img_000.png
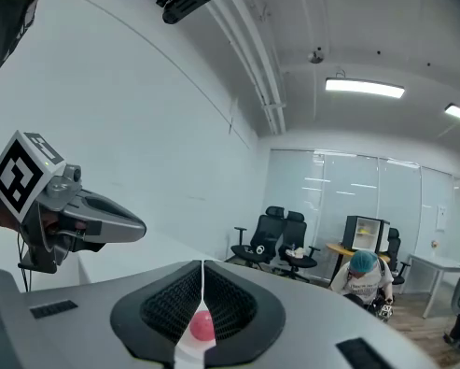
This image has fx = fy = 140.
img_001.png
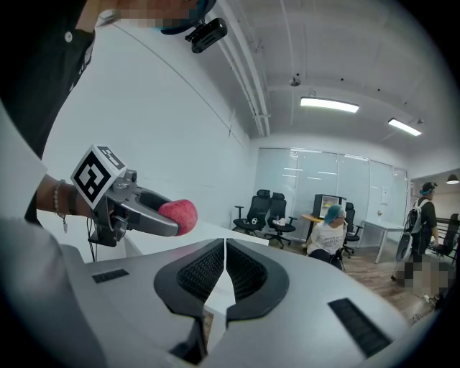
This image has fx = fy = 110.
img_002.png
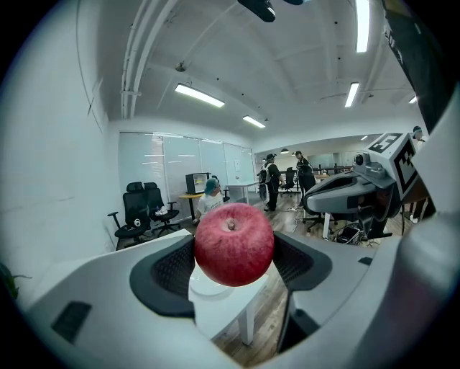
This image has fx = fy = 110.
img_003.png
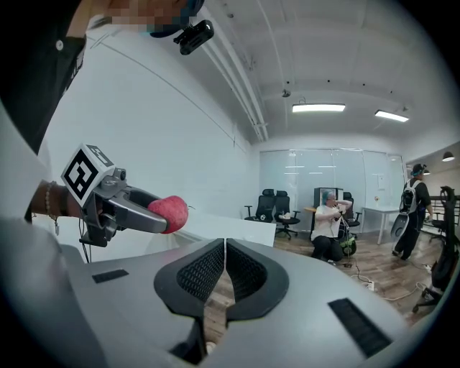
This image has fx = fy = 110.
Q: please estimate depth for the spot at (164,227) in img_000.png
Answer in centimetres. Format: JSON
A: {"estimate_cm": 105}
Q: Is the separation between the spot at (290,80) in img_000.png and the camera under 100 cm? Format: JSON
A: {"estimate": false}
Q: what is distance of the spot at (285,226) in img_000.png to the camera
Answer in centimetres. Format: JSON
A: {"estimate_cm": 205}
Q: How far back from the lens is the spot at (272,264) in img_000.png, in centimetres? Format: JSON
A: {"estimate_cm": 236}
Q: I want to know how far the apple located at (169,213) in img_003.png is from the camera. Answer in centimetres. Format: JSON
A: {"estimate_cm": 16}
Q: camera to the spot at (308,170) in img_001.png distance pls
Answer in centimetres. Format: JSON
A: {"estimate_cm": 238}
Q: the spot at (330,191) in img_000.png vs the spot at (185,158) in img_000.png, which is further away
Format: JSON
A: {"estimate": "spot at (330,191) in img_000.png"}
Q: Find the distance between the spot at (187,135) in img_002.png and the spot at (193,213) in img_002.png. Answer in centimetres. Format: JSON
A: {"estimate_cm": 221}
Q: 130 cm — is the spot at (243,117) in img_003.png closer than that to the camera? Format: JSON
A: {"estimate": false}
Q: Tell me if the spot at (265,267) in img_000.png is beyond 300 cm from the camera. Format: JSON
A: {"estimate": false}
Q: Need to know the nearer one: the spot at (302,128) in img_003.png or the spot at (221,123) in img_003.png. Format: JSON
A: {"estimate": "spot at (221,123) in img_003.png"}
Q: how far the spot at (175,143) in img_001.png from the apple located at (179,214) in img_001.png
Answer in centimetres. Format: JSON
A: {"estimate_cm": 100}
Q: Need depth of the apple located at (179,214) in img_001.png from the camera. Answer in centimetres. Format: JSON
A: {"estimate_cm": 16}
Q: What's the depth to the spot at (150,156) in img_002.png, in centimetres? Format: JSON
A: {"estimate_cm": 217}
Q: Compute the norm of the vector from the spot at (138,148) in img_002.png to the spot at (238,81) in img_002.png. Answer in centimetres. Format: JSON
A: {"estimate_cm": 306}
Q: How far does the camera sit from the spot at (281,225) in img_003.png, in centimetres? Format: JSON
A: {"estimate_cm": 267}
